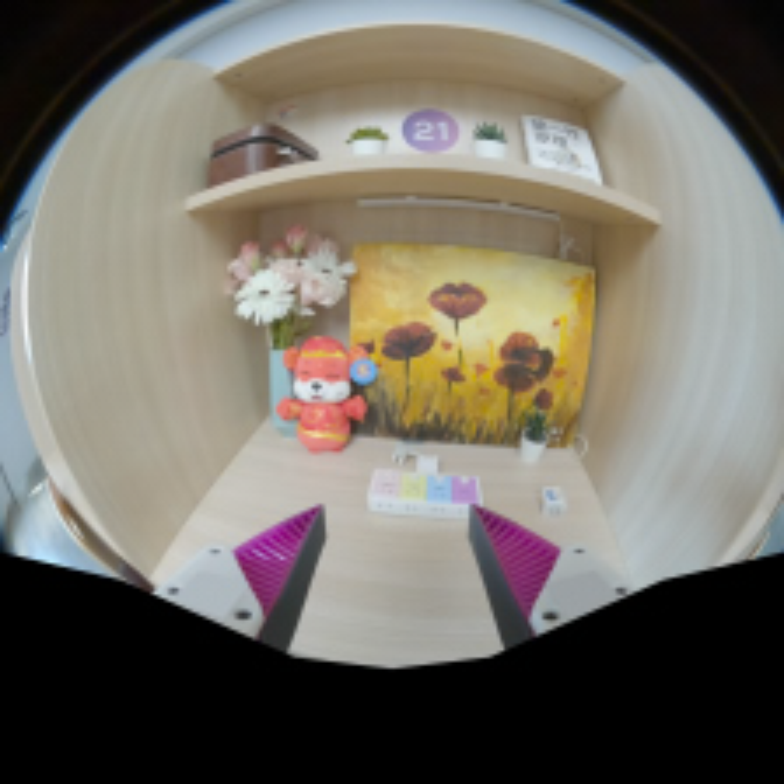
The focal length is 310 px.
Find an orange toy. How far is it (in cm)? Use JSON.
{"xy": [323, 365], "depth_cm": 55.9}
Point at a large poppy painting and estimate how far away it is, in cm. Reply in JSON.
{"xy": [463, 341], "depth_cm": 57.2}
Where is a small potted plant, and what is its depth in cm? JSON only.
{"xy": [362, 141], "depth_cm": 34.8}
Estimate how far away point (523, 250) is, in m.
0.535
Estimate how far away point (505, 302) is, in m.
0.538
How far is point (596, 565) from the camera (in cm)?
7.5
